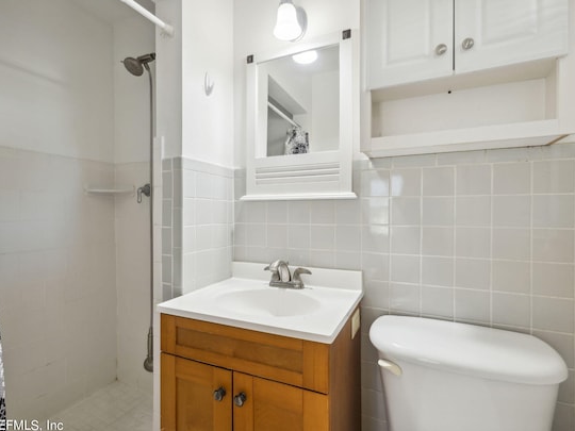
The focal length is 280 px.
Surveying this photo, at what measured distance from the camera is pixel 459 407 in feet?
2.62

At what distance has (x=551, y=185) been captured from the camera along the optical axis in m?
0.95

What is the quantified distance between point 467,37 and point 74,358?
90.7 inches

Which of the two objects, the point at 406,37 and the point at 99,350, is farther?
the point at 99,350

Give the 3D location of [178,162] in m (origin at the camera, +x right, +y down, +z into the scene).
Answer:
(-0.44, -0.21, 1.13)

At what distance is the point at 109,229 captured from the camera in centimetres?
172

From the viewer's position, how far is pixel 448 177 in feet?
3.53

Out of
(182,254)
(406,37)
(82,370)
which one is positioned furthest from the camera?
(82,370)

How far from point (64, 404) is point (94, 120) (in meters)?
1.59

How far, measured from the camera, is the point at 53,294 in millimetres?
1470

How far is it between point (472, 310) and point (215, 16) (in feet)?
5.47

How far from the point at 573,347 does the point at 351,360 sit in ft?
2.39

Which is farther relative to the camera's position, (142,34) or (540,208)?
(142,34)

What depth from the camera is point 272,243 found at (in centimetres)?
137

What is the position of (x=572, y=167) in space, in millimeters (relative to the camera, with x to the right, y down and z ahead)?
(939, -157, 930)

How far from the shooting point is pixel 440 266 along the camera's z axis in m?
1.09

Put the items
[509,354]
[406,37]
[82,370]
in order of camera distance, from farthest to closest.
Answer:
1. [82,370]
2. [406,37]
3. [509,354]

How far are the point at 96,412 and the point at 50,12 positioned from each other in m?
2.16

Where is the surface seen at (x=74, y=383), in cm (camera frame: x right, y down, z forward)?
(-118, 93, 154)

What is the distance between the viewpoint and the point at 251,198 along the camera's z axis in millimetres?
1346

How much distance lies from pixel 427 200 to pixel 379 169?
224 millimetres

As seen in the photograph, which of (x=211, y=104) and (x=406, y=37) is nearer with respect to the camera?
(x=406, y=37)

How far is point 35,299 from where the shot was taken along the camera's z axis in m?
1.40
